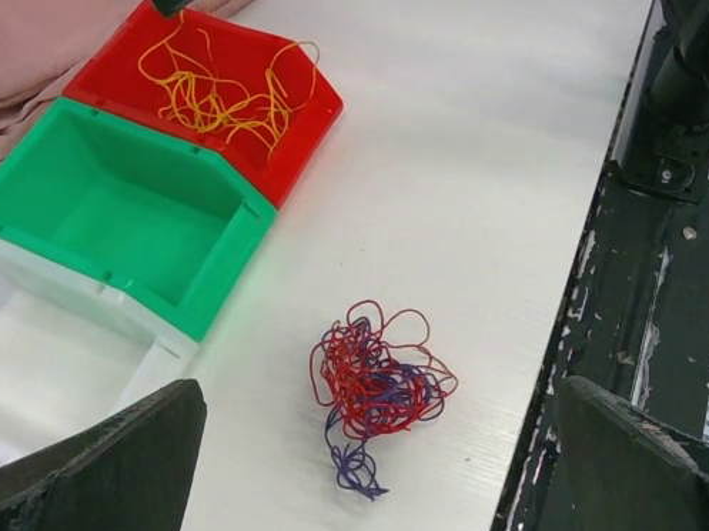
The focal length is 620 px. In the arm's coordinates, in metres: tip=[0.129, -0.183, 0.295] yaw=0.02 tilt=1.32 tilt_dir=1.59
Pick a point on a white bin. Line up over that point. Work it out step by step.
White bin: at (9, 350)
Going straight down, the gripper lands at: (393, 519)
Error right in the picture ≈ -0.286 m
Error up in the picture ≈ 0.123 m
Picture right, in the arm's axes = (cos(yaw), sin(yaw)) = (cos(0.02), sin(0.02)) = (1.000, 0.020)
Picture up, in the arm's axes = (-sin(yaw), cos(yaw)) = (-0.020, 1.000)
Move = error right · picture right + error up · picture up = -0.286 · (1.000, 0.020) + 0.123 · (-0.020, 1.000) = (-0.288, 0.117) m
Target = tip + move = (0.129, -0.183) + (-0.288, 0.117) = (-0.159, -0.066) m
Length of the move = √((-0.288)² + 0.117²) = 0.311 m
Lined up before moving (within 0.02 m)? 0.311 ≥ 0.02, so no
